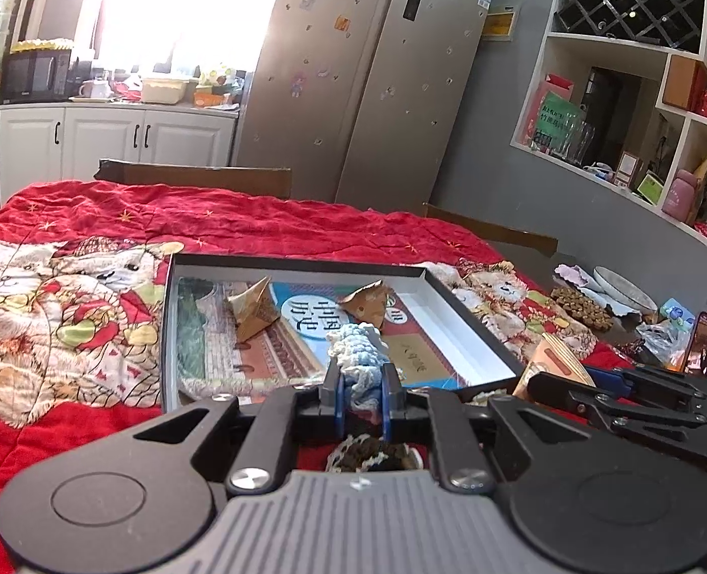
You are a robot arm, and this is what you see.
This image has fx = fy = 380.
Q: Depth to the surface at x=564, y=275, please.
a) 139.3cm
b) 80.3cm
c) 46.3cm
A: b
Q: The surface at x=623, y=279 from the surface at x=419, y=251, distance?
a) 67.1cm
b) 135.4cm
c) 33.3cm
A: a
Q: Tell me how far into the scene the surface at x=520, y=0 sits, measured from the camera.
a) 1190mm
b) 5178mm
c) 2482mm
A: a
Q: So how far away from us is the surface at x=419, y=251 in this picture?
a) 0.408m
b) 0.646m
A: b
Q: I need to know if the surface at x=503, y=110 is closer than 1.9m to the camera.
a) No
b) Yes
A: b
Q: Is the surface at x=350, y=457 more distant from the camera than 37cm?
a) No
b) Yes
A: a
